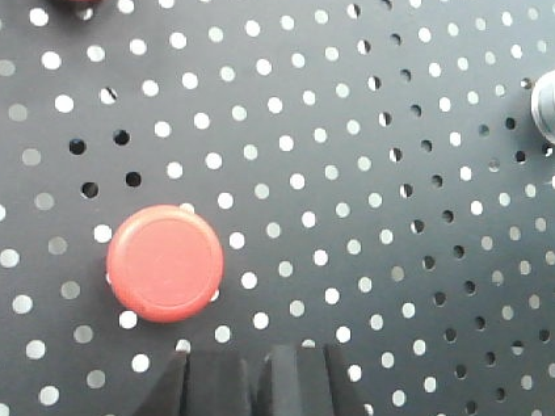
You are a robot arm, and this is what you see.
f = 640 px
[request] gripper aperture needed for the red button at (165, 263)?
a. 4 cm
b. 2 cm
[reply] a
[request] How far away from the viewer does the red button at (165, 263) sit?
a. 37 cm
b. 21 cm
c. 7 cm
d. 12 cm
[reply] b
